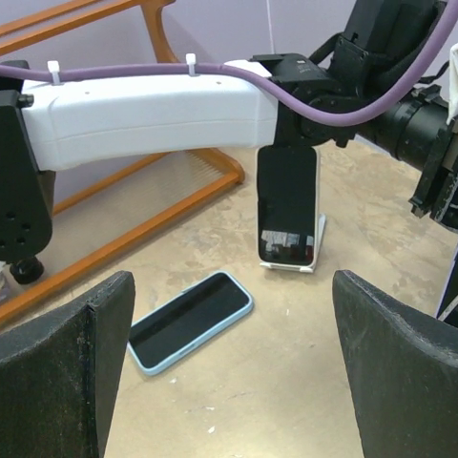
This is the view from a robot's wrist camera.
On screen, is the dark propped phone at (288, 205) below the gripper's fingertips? no
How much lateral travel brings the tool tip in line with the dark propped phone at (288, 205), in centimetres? right by 6.2
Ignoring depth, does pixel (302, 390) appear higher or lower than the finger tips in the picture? lower
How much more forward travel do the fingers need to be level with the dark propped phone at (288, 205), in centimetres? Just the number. 25.2
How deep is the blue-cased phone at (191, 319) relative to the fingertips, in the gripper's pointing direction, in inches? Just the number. 5.9
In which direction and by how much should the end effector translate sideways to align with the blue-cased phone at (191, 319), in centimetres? left by 5.4
